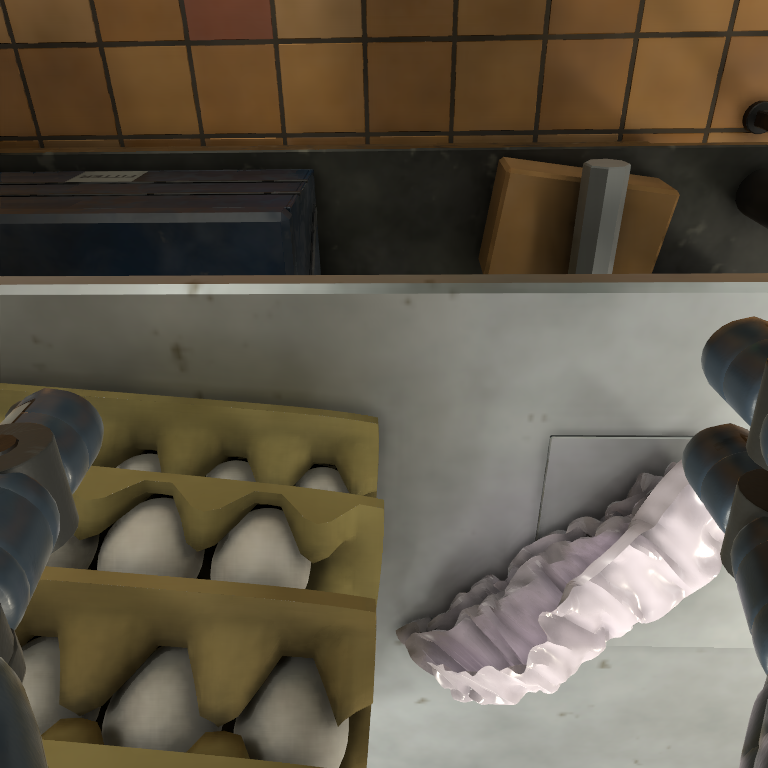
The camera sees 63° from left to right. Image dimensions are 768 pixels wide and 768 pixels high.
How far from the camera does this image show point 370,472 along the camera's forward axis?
1.068 ft

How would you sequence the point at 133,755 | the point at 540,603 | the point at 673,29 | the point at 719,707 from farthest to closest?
1. the point at 673,29
2. the point at 719,707
3. the point at 540,603
4. the point at 133,755

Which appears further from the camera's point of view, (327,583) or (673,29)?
(673,29)

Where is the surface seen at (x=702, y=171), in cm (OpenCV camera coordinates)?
(34.8, -23.2, 69.0)

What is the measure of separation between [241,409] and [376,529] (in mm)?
96

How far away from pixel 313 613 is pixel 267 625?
0.018m

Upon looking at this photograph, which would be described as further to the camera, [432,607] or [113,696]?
[432,607]

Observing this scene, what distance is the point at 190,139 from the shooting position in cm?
95.1

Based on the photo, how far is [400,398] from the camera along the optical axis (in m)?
0.351

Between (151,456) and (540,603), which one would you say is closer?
(151,456)

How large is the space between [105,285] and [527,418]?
0.237 meters

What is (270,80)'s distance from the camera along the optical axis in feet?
2.976

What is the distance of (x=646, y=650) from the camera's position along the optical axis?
45.2 cm

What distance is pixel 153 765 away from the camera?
0.583 ft

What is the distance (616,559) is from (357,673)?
0.575 ft

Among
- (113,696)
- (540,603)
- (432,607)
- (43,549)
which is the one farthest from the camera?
(432,607)

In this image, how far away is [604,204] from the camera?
606 millimetres

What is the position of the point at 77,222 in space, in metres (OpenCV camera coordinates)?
(-0.265, -0.140, 0.547)

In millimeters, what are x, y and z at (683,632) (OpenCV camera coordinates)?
(207, 172, 437)

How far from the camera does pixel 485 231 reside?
718 millimetres

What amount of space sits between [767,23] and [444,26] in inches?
17.12

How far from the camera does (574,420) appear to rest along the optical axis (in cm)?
35.5

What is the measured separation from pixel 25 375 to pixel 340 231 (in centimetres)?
44.8
